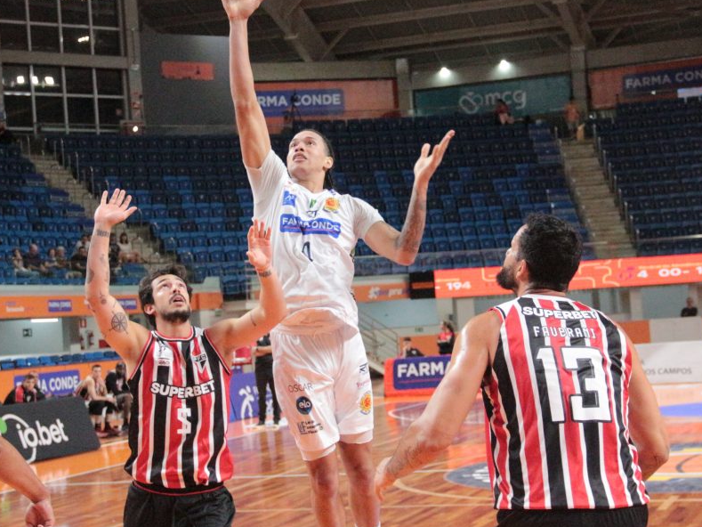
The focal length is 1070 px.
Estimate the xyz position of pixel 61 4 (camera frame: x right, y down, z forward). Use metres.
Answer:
(-7.59, -6.81, 28.11)

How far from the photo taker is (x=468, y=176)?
94.8 feet

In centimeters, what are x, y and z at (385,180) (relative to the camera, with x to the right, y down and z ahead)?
(92, -222, 2860)

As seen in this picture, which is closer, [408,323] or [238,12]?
[238,12]

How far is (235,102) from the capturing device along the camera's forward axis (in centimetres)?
495

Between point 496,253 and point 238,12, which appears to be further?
point 496,253

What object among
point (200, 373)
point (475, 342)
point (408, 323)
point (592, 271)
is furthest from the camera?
point (408, 323)

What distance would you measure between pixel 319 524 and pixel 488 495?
4.31 meters

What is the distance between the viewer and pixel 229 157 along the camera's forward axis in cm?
2909

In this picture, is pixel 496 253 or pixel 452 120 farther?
pixel 452 120

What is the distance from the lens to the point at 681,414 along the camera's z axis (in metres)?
14.3

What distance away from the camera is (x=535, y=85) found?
34258 millimetres

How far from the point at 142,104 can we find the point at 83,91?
1.82 metres

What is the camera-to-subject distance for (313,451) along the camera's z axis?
4676mm

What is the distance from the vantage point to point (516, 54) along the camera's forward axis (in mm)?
34904

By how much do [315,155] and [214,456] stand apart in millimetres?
1507

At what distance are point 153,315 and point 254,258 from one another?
79 cm

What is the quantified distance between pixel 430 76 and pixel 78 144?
12652mm

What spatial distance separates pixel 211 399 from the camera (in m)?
4.39

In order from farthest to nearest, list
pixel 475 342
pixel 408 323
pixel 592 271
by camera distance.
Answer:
pixel 408 323 > pixel 592 271 > pixel 475 342

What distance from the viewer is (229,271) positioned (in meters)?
24.1

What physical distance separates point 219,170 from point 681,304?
503 inches

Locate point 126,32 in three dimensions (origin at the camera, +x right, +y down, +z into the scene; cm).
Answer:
(-609, -628, 2912)
